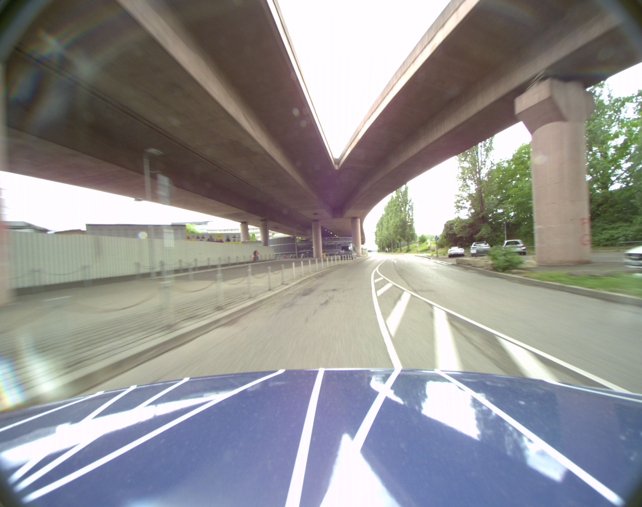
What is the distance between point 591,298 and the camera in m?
6.49

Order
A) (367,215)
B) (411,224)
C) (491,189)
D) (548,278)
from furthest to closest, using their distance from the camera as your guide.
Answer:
(411,224)
(367,215)
(491,189)
(548,278)

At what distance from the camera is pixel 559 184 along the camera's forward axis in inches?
452

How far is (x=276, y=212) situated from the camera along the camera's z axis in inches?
2102

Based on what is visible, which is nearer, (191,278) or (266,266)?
(191,278)

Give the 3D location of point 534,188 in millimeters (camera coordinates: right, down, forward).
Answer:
(11888, -3787, 12649)

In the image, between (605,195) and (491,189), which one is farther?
(491,189)

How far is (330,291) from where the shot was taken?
9674mm

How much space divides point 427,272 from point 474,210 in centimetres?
2673

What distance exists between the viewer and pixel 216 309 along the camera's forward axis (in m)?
6.18

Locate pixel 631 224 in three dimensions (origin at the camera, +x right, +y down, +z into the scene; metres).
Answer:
(28.73, -2.96, 20.96)

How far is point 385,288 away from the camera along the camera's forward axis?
9.44m

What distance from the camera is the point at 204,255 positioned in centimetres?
2260

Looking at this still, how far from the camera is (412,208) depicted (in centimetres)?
7193

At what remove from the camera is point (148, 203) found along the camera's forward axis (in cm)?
1141

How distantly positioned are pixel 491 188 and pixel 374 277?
33.2 m

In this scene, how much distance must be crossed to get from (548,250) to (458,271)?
14.1 ft

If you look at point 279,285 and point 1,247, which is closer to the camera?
point 1,247

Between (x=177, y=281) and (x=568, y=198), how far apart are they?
20.9m

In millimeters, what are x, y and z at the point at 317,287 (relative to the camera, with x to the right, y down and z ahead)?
(-238, 1512, 10896)

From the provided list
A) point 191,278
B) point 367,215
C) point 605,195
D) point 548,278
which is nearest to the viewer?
point 548,278

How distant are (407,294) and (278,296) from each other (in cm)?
458

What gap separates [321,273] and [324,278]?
165 cm
